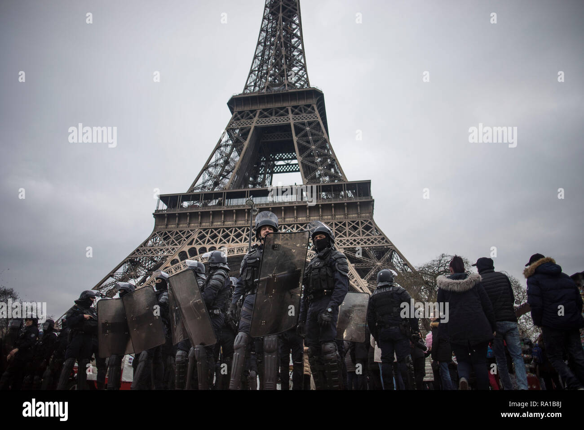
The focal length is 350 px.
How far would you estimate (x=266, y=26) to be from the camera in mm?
38344

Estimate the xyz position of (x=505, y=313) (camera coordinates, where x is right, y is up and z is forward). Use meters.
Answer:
(2.95, -1.37, 4.88)

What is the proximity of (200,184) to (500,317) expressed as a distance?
2466 centimetres

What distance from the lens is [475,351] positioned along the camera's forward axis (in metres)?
4.36

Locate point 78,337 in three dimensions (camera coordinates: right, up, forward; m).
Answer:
(-4.04, -2.31, 6.65)

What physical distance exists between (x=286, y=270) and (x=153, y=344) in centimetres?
299

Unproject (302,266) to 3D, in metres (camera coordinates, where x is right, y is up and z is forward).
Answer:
(0.14, -0.66, 4.53)

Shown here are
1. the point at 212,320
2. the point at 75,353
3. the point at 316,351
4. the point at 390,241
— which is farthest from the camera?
the point at 390,241

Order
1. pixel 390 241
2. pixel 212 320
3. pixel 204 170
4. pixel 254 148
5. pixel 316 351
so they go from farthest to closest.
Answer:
pixel 254 148 → pixel 204 170 → pixel 390 241 → pixel 212 320 → pixel 316 351

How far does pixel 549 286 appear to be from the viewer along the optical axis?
4.68 metres

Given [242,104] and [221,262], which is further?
[242,104]

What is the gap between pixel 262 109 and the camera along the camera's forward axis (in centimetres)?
3203

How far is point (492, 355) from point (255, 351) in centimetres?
488

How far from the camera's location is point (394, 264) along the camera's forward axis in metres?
20.9

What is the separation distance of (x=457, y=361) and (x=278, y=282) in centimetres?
251

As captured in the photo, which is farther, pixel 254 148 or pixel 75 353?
pixel 254 148

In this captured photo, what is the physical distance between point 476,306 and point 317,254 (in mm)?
2125

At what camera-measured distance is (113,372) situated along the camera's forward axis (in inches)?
237

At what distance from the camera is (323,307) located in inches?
180

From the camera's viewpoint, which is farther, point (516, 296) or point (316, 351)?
point (516, 296)

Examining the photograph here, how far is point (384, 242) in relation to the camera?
21406 millimetres

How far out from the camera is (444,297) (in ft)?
15.8

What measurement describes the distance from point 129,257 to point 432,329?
787 inches
